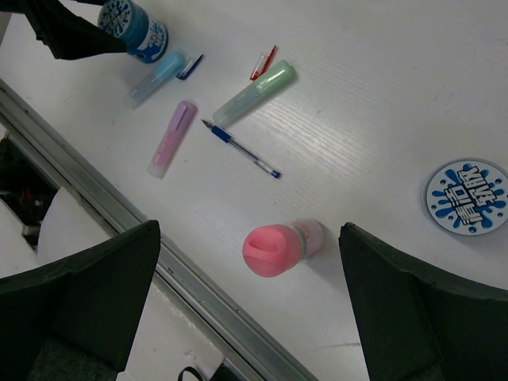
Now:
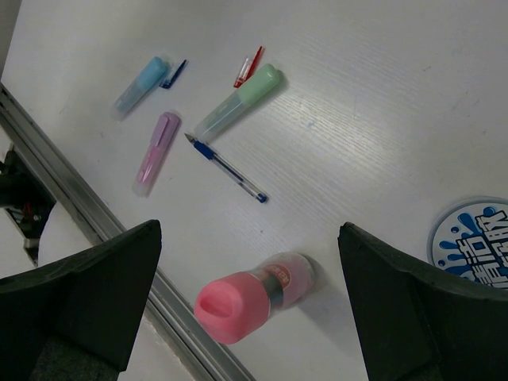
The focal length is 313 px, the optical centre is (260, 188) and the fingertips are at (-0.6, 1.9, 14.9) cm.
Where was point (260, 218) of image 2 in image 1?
[274, 191]
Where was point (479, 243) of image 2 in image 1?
[460, 190]
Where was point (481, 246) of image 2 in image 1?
[461, 192]
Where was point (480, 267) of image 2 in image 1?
[461, 207]
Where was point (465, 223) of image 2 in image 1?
[450, 176]
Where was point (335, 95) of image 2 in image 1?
[340, 88]
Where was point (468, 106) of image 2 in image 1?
[446, 97]
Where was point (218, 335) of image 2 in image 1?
[265, 268]
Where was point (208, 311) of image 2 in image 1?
[257, 249]
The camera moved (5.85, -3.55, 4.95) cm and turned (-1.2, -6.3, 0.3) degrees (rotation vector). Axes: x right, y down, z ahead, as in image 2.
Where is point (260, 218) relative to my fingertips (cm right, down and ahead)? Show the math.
Same point in image 1: (274, 191)
Lens distortion: small
With the camera's turn undone = (274, 191) rotated by (1.2, 6.3, -0.3) degrees = (309, 184)
Shift in x = 309 - 260 = 49 px
Pixels from centre = 309 - 260 = 49 px
Depth = (focal length · move right - pixels from centre · move ahead) / shift = (313 · 5.85 - 49 · 4.95) / 49 = (1831.05 - 242.55) / 49 = 1588.5 / 49 = 32.4 cm
Right of the camera = (x - centre x) · depth / focal length = (260 - 260) · 32.4 / 313 = 0.0 cm
Down from the camera = (y - centre y) · depth / focal length = (218 - 188) · 32.4 / 313 = 3.1 cm
Offset = (right, down, depth) - fingertips = (0.0, 3.1, 32.4) - (-0.6, 1.9, 14.9) = (0.6, 1.2, 17.5) cm
Between the fingers? no
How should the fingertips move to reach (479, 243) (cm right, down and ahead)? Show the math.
Same point in image 1: (460, 190)
Lens distortion: small
With the camera's turn undone = (460, 190) rotated by (1.2, 6.3, -0.3) degrees = (512, 182)
Shift in y = 182 - 243 = -61 px
Pixels from centre = 182 - 188 = -6 px
Depth = (focal length · move down - pixels from centre · move ahead) / shift = (313 · (-3.55) - (-6) · 4.95) / (-61) = (-1111.15 - (-29.7)) / (-61) = -1081.45 / (-61) = 17.7 cm
Right of the camera ≈ 12.6 cm
Down from the camera ≈ 3.2 cm
Offset = (right, down, depth) - fingertips = (12.6, 3.2, 17.7) - (-0.6, 1.9, 14.9) = (13.2, 1.3, 2.8) cm
Between the fingers? no
